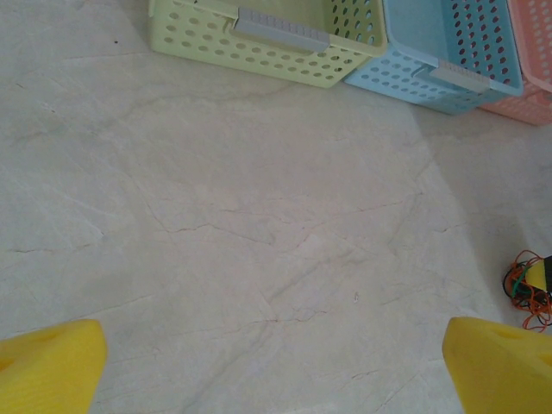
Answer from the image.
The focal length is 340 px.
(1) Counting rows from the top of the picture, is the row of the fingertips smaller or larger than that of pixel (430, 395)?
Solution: smaller
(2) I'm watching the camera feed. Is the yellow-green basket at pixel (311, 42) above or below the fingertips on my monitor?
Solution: above
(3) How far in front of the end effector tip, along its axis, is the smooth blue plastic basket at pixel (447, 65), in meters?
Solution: 0.294m
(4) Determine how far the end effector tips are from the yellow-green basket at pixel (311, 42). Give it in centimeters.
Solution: 24.8cm
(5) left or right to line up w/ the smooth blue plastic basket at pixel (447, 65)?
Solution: right
